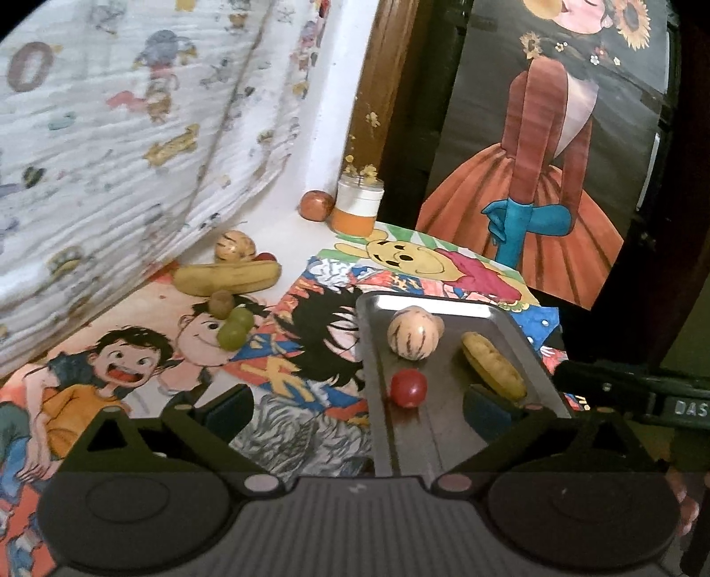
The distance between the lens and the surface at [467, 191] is 77.5 cm.
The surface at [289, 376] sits 25.9 cm from the camera.
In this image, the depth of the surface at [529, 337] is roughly 38.9 cm.
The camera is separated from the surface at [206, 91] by 24.1 cm.
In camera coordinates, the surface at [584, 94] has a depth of 55.2 cm.
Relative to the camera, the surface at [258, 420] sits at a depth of 21.2 cm.
